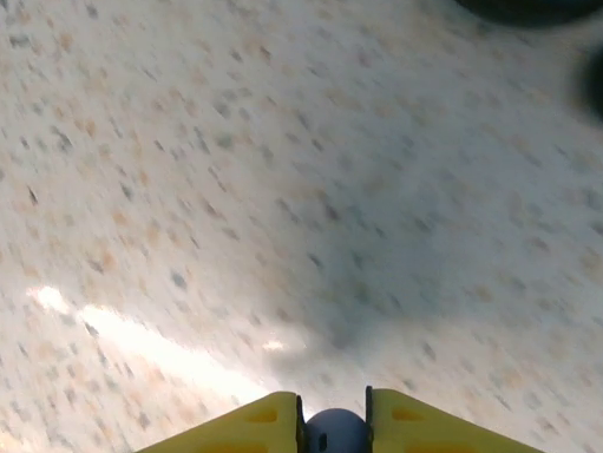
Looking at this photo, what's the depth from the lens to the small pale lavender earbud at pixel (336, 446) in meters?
0.087 m.
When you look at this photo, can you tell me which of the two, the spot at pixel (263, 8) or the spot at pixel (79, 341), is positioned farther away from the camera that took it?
The spot at pixel (79, 341).
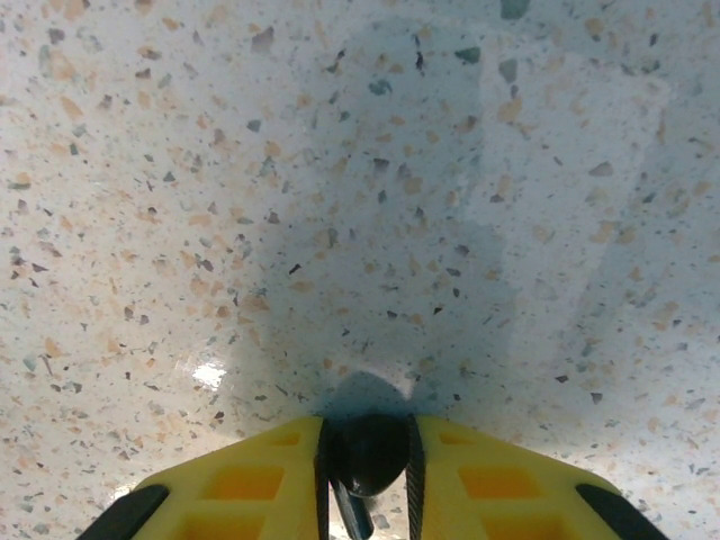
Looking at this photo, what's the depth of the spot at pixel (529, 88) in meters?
0.069 m.
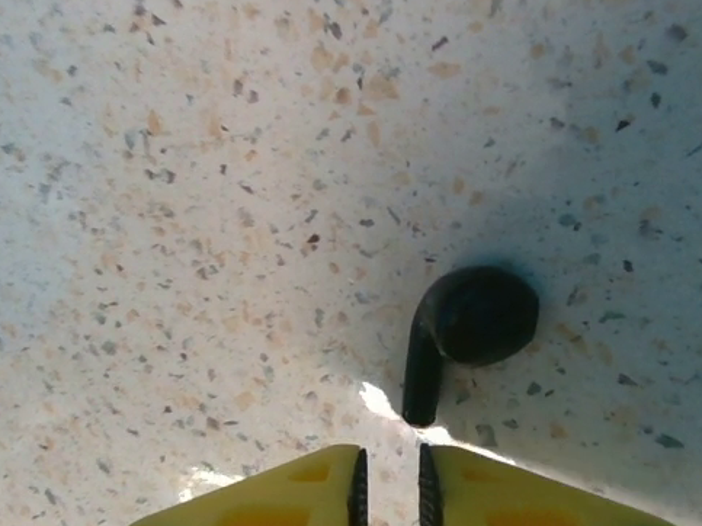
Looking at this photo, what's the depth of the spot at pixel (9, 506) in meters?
0.166 m.
